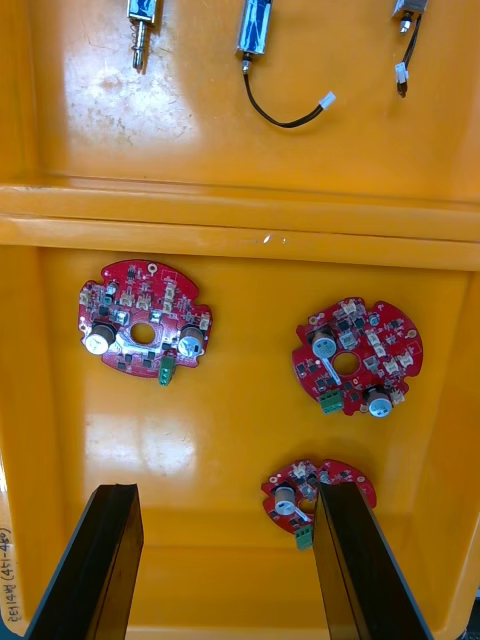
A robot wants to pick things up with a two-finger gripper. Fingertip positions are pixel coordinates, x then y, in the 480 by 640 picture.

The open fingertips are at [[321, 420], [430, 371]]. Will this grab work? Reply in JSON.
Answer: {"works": true}

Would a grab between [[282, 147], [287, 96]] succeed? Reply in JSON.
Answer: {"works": true}

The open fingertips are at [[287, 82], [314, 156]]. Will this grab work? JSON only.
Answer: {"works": true}

